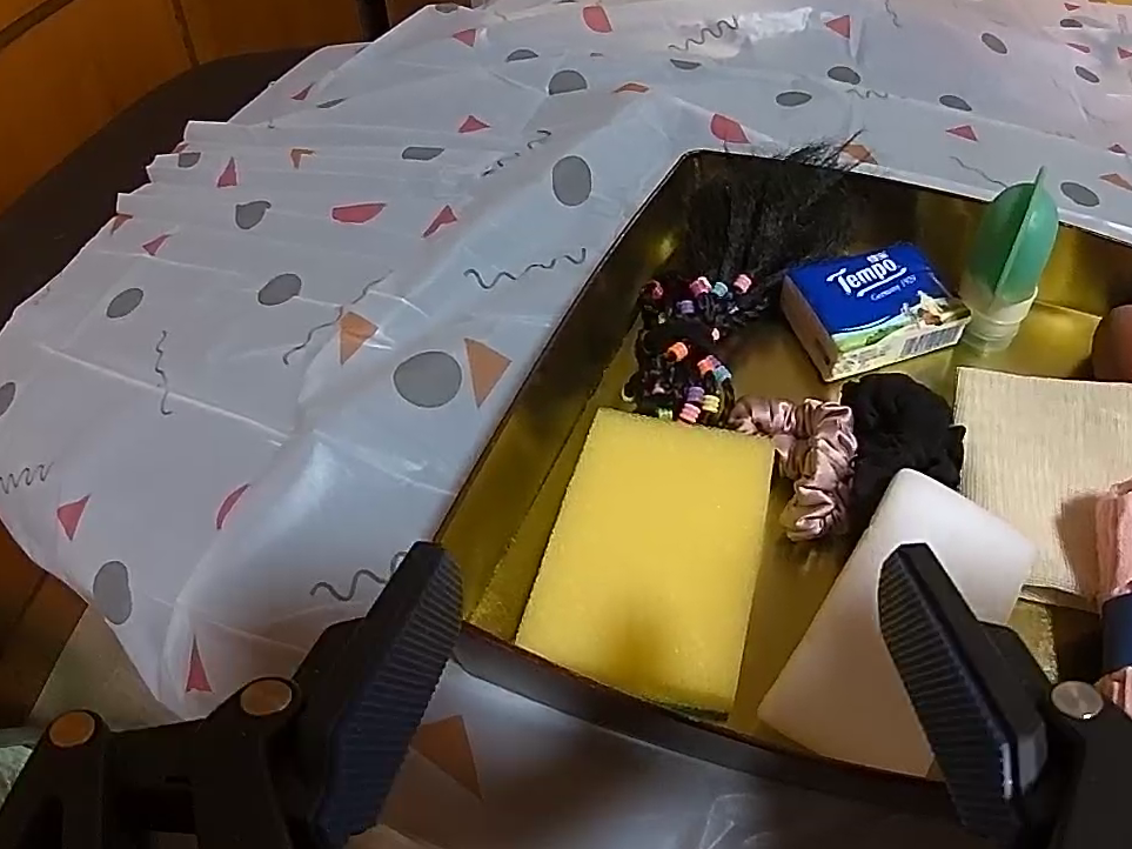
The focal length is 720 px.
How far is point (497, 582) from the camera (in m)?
0.250
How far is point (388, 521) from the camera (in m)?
0.269
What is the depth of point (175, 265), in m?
0.409
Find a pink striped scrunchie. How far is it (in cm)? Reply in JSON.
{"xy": [811, 434], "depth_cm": 27.2}
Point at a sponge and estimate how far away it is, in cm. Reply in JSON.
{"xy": [641, 593], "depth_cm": 22.1}
